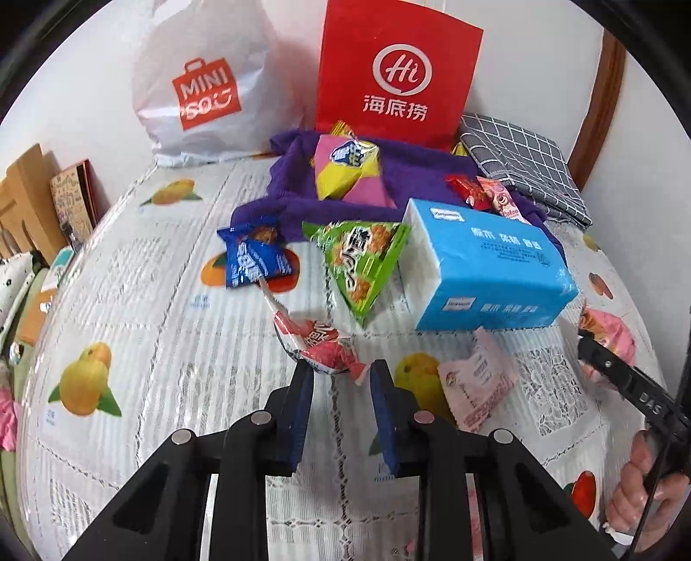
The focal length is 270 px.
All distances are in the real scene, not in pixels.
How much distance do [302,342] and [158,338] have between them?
0.112 m

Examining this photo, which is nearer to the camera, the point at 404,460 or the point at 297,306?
the point at 404,460

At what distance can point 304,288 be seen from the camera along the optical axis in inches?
7.90

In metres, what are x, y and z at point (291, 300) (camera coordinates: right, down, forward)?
(-0.036, 0.001, 0.193)

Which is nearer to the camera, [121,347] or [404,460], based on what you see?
[404,460]

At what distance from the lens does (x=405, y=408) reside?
3.30 inches

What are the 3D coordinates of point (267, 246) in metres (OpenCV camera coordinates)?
(-0.058, -0.042, 0.199)

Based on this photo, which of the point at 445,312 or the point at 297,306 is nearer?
the point at 445,312

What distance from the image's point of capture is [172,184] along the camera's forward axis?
0.907 feet

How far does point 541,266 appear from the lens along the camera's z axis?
0.545 feet

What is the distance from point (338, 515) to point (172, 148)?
46.1 cm

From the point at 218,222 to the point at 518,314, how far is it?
28.8cm

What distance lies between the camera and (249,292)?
0.631 feet

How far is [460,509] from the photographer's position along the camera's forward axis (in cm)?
4.1

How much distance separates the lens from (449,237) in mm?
167

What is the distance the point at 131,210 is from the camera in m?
0.241

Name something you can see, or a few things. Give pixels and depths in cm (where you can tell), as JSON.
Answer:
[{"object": "blue tissue pack", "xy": [488, 268], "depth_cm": 15.5}, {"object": "blue snack packet", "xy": [255, 255], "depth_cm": 19.4}, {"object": "green triangle pack", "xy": [361, 263], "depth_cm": 17.4}, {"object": "purple towel", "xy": [415, 177], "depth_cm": 33.6}, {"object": "red lollipop", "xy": [322, 341]}]

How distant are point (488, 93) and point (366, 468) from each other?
25.48 inches
